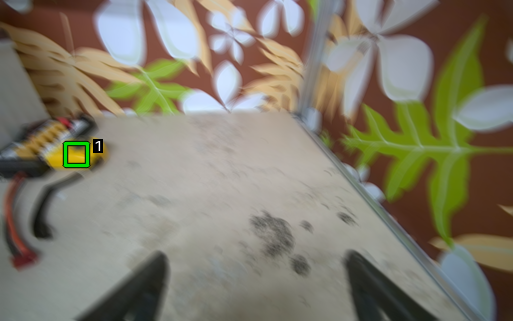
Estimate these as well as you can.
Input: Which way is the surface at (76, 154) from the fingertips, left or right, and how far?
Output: About 25.8 cm left.
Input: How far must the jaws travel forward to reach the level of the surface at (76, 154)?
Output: About 17.8 cm along the axis.
